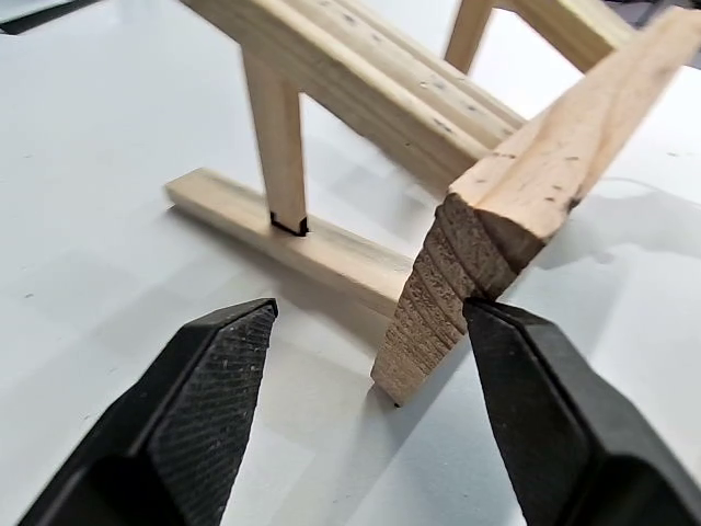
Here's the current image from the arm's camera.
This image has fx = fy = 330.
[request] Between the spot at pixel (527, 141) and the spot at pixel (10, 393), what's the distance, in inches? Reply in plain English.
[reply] Going straight from the spot at pixel (527, 141) to the spot at pixel (10, 393) covers 10.4 inches.
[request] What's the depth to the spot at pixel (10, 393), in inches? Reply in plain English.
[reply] The photo places the spot at pixel (10, 393) at a depth of 6.9 inches.
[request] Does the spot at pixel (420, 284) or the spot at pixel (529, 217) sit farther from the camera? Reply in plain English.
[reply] Of the spot at pixel (420, 284) and the spot at pixel (529, 217), the one sitting further away is the spot at pixel (420, 284).
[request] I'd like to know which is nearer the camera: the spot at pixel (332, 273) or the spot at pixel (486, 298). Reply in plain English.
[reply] In this photo, of the spot at pixel (332, 273) and the spot at pixel (486, 298), the one closer to the camera is the spot at pixel (486, 298).
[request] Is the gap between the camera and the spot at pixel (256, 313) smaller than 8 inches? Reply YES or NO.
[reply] YES
